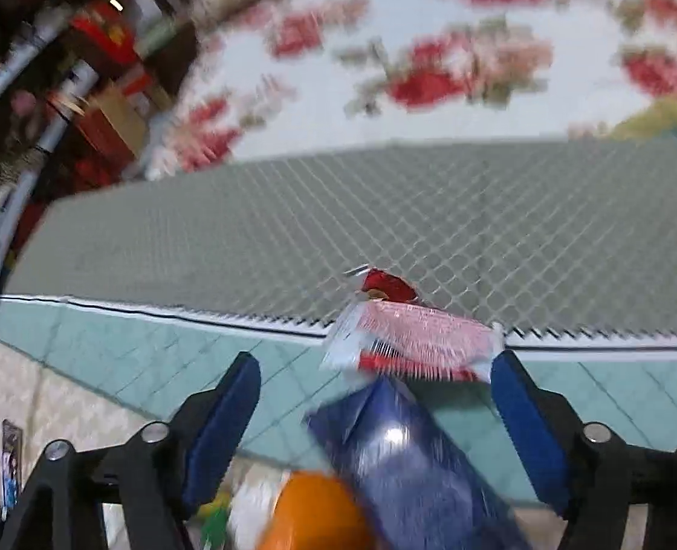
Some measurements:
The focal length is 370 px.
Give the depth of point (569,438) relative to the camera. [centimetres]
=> Depth: 6.6 centimetres.
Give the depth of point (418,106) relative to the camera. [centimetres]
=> Depth: 39.9 centimetres.
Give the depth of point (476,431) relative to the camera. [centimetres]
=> Depth: 17.4 centimetres.
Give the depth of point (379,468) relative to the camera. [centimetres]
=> Depth: 13.8 centimetres.
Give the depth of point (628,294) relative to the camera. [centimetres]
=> Depth: 17.0 centimetres.
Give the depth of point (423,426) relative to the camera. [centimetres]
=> Depth: 14.3 centimetres.
